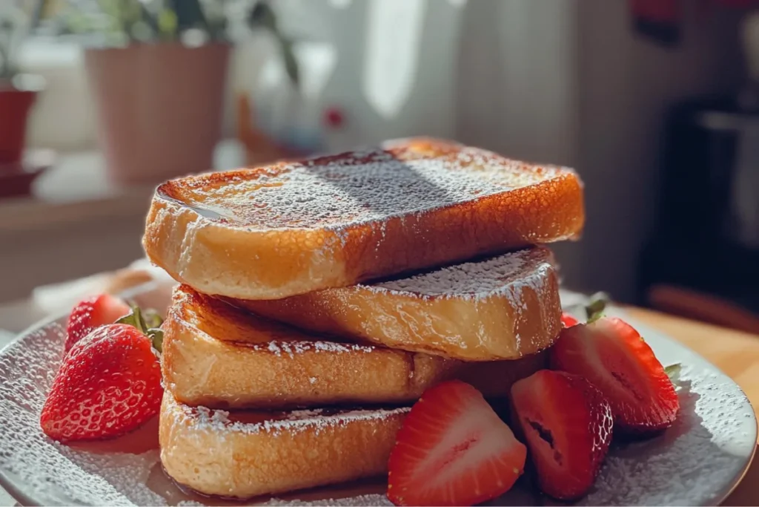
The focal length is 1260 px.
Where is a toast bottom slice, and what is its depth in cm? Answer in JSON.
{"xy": [273, 448], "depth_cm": 31.7}
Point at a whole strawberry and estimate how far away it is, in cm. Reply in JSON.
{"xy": [104, 384], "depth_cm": 34.2}
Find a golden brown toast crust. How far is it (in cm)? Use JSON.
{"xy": [355, 217], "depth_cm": 34.6}
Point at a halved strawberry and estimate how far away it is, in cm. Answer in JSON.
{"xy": [620, 373], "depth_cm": 34.9}
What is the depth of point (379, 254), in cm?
33.7
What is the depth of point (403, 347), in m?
0.33
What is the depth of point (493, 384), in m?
0.35
